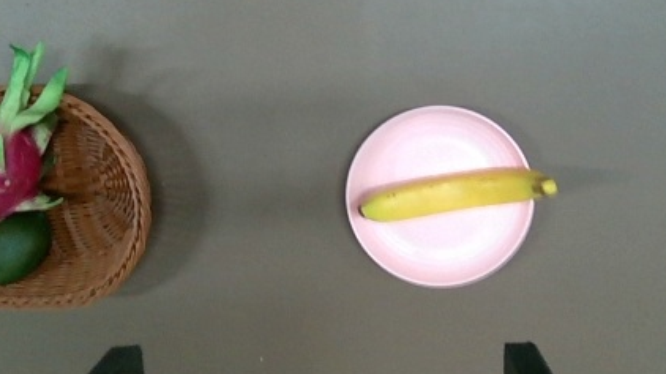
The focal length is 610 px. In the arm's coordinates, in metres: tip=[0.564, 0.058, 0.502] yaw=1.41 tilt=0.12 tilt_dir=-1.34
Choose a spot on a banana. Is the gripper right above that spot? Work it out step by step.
Banana: pixel (426, 196)
Spot straight below the gripper: (402, 114)
Gap right in the picture ≈ 0.026 m
Gap up in the picture ≈ -0.076 m
Picture right, in the arm's axes = (cos(yaw), sin(yaw)) = (cos(1.41), sin(1.41)) = (0.160, 0.987)
Picture up, in the arm's axes = (-sin(yaw), cos(yaw)) = (-0.987, 0.160)
Move = gap right * picture right + gap up * picture up = 0.026 * (0.160, 0.987) + (-0.076) * (-0.987, 0.160) = (0.079, 0.014) m
Target = tip + move = (0.564, 0.058) + (0.079, 0.014) = (0.643, 0.072) m
Length of the move = sqrt(0.079^2 + 0.014^2) = 0.080 m
Lined up (within 0.02 m)? 0.080 >= 0.02, so no
